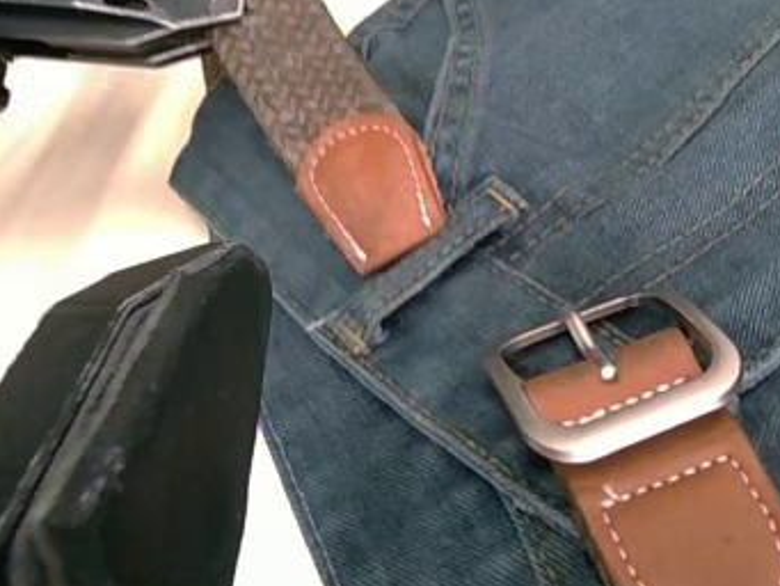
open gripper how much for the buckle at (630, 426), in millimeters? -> 39 millimeters
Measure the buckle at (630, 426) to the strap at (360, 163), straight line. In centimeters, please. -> 10 centimeters
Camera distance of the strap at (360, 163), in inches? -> 8 inches
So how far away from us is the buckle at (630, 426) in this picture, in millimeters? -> 147 millimeters
